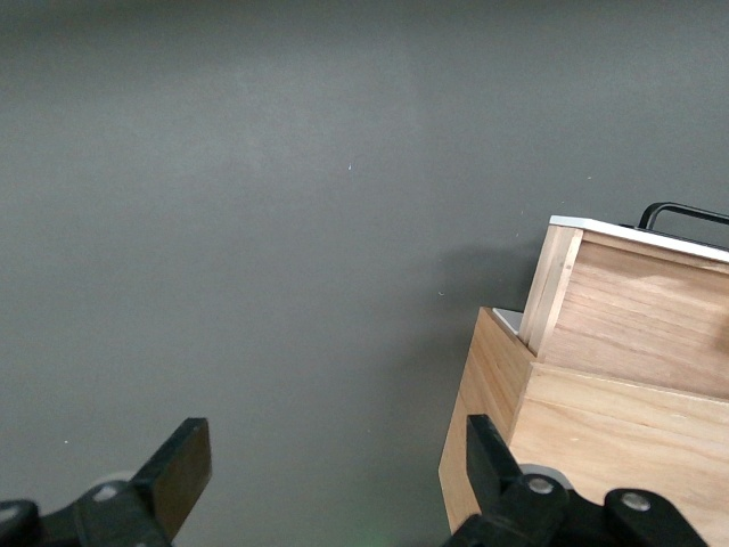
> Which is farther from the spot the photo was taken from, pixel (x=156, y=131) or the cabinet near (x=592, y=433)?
Comparing pixel (x=156, y=131) with the cabinet near (x=592, y=433), the object at greater depth is pixel (x=156, y=131).
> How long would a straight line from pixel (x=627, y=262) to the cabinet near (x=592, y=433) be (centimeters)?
From pixel (x=627, y=262) to the cabinet near (x=592, y=433) it is 17.8 centimetres.
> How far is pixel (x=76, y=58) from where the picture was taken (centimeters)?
Pixel (x=76, y=58) appears at a camera distance of 54.4 centimetres.
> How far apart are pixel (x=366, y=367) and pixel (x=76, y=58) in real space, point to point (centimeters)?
From pixel (x=366, y=367) to pixel (x=76, y=58) it is 54.1 centimetres.
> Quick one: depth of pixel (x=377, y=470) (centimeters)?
The camera sees pixel (x=377, y=470) at a depth of 64.9 centimetres.
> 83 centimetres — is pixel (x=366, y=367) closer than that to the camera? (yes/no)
Yes
